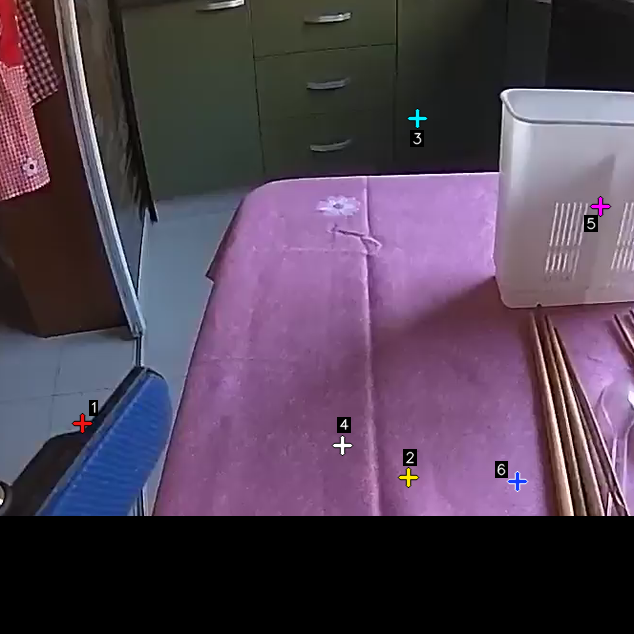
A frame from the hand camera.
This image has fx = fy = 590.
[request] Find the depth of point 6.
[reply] Looks like 30.9 cm.
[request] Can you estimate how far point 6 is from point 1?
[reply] ~122.3 cm
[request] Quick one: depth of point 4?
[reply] Around 34.7 cm.
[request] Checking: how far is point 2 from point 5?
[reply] Just about 22.4 cm.
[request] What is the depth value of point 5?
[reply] Estimated at 37.3 cm.
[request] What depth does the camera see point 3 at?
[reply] That's 198.8 cm.
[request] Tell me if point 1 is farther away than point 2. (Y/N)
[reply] Y
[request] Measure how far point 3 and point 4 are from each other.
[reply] Best guess: 177.8 cm.
